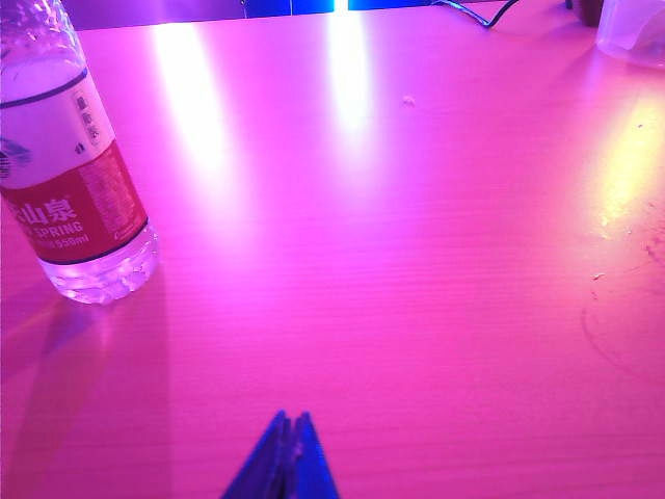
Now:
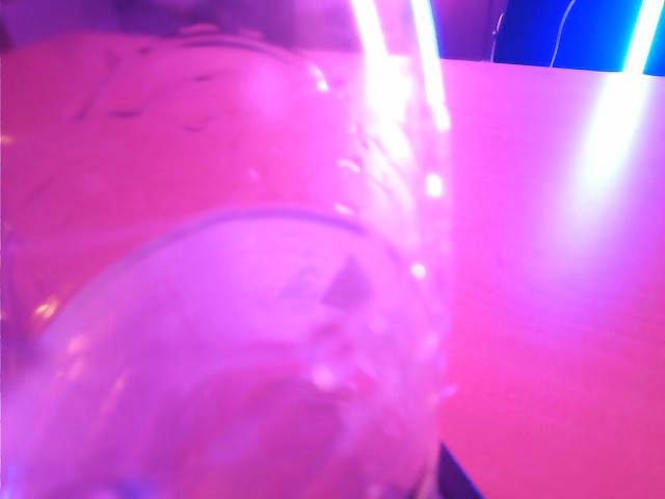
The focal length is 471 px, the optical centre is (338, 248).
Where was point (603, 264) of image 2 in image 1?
[275, 108]
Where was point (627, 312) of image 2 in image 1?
[282, 124]
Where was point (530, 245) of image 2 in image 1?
[234, 109]
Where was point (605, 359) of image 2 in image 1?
[266, 144]
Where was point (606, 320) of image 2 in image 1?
[270, 130]
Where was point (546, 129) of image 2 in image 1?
[256, 50]
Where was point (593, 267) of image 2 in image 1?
[269, 110]
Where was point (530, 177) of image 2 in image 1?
[240, 77]
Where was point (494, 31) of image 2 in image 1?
out of view
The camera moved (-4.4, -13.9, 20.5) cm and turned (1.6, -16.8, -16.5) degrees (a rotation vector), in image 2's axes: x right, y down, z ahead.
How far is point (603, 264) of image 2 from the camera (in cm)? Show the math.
Same point in image 1: (275, 108)
Lens distortion: small
Without the rotation = (275, 108) rotated by (-1.6, 16.8, 16.5) degrees = (453, 128)
Parallax in x = 453 − 603 = -150 px
Pixels from centre = 453 − 338 = 115 px
Depth = (focal length × move right − pixels from centre × move ahead) / parallax = (471 × (-4.4) − 115 × 20.5) / (-150) = (-2072.4 − 2357.5) / (-150) = -4429.9 / (-150) = 29.5 cm
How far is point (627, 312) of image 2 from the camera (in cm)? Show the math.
Same point in image 1: (282, 124)
Lens distortion: small
Without the rotation = (282, 124) rotated by (-1.6, 16.8, 16.5) degrees = (456, 145)
Parallax in x = 456 − 627 = -171 px
Pixels from centre = 456 − 338 = 118 px
Depth = (focal length × move right − pixels from centre × move ahead) / parallax = (471 × (-4.4) − 118 × 20.5) / (-171) = (-2072.4 − 2419) / (-171) = -4491.4 / (-171) = 26.3 cm
